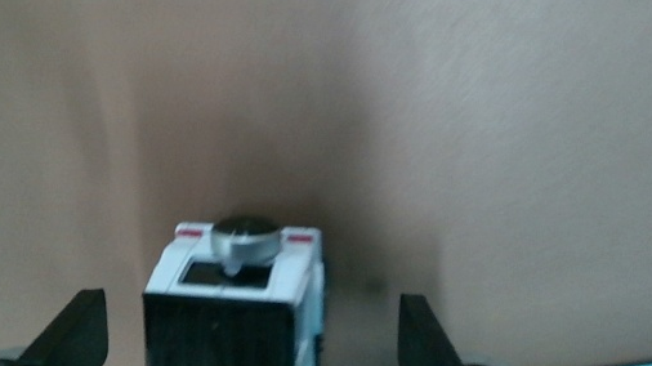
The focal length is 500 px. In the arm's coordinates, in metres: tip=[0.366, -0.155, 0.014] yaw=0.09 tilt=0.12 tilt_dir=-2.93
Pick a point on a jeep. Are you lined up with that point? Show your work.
Jeep: at (235, 327)
Where the gripper would land: (257, 305)
Error right in the picture ~ 0.001 m
Error up in the picture ~ 0.014 m, after correcting for the viewing angle (in raw pixels, the point is below the landing spot)
Picture right, in the arm's axes = (cos(yaw), sin(yaw)) = (cos(0.09), sin(0.09)) = (0.996, 0.090)
Picture up, in the arm's axes = (-sin(yaw), cos(yaw)) = (-0.090, 0.996)
Move = error right * picture right + error up * picture up = 0.001 * (0.996, 0.090) + 0.014 * (-0.090, 0.996) = (0.000, 0.014) m
Target = tip + move = (0.366, -0.155) + (0.000, 0.014) = (0.366, -0.141) m
Length of the move = sqrt(0.000**2 + 0.014**2) = 0.014 m
Lined up (within 0.02 m)? 0.014 < 0.02, so yes
